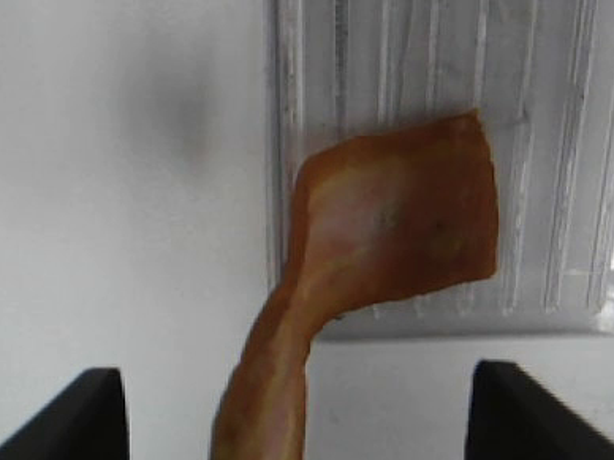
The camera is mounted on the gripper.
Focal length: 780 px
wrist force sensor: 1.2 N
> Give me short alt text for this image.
Bacon-like strip draped over a clear ribbed tray
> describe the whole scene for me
The camera looks down at a pale surface with a clear, ribbed plastic tray on the right. A floppy reddish-brown strip, like bacon, runs from the tray over its edge toward the bottom of the frame. Two dark, blurry gripper tips show in the lower corners.
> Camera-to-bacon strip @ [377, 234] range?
18.9 centimeters.
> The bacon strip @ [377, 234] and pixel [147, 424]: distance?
8.2 centimeters.
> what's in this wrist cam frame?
A reddish-brown strip that looks like bacon lies partly over a clear ribbed plastic tray on a pale surface, with dark gripper tips at the bottom corners.
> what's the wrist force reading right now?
The wrist force sensor reads 1.2 N.
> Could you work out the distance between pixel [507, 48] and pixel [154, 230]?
9.4 centimeters.
